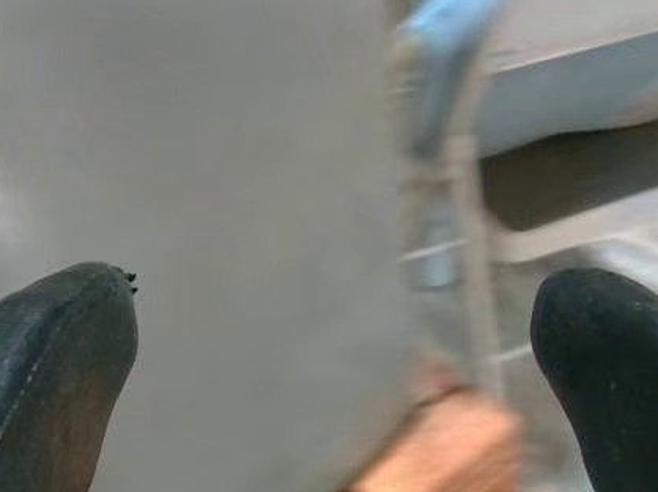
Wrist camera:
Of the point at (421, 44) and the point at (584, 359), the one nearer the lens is the point at (584, 359).
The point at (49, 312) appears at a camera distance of 73 mm.
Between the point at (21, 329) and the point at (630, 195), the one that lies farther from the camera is the point at (630, 195).
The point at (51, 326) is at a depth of 71 mm.
